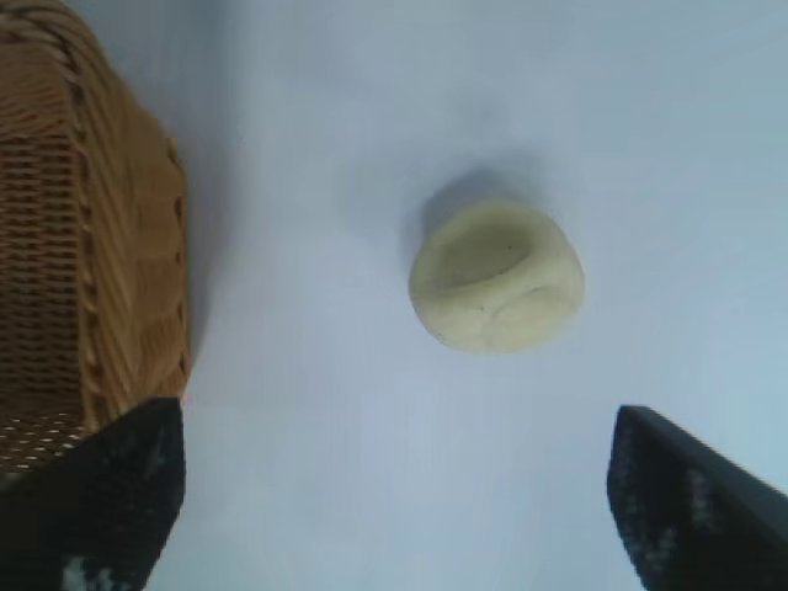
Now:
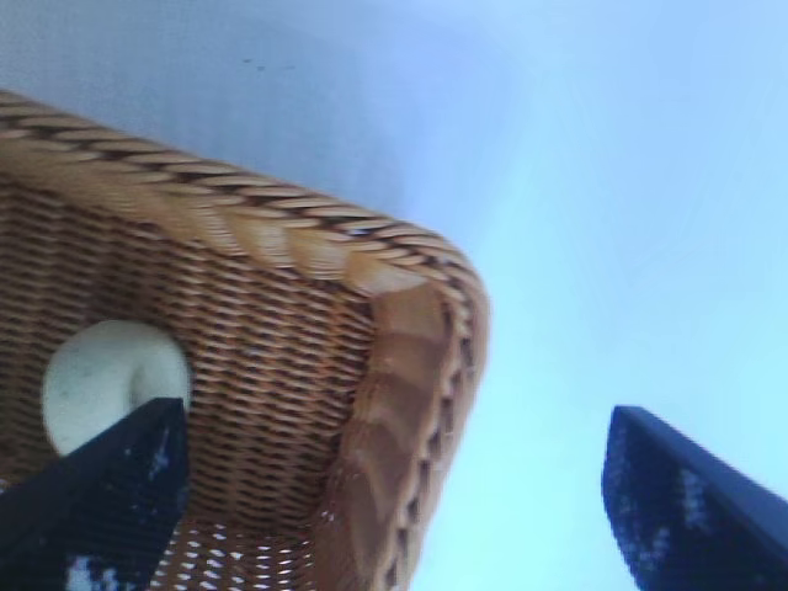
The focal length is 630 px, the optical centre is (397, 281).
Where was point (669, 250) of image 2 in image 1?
out of view
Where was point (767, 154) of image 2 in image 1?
out of view
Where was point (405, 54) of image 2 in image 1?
out of view
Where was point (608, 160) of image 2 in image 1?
out of view
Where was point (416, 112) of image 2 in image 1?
out of view
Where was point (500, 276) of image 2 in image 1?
[257, 84]
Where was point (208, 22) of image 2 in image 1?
out of view
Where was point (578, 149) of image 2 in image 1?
out of view
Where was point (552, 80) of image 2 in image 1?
out of view
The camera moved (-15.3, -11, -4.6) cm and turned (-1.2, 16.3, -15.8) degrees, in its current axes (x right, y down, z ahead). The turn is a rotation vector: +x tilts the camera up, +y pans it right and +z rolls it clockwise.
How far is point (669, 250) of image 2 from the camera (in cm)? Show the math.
In image 1: out of view, so can't triangulate
Estimated depth ≈ 28.8 cm
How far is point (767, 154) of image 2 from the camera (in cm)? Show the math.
In image 1: out of view, so can't triangulate
Estimated depth ≈ 28.5 cm
